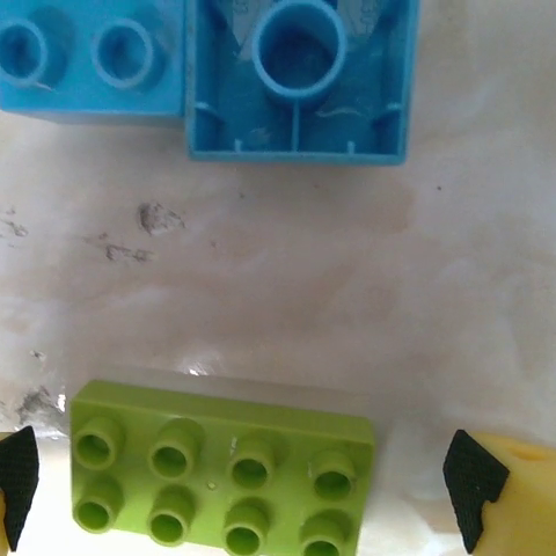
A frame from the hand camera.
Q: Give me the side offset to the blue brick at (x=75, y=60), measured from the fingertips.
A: Probably 26 millimeters left.
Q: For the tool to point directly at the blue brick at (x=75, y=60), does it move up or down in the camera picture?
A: Nudge it up.
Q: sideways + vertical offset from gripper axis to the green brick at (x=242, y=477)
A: Adjust 1 millimeter right and 6 millimeters down.
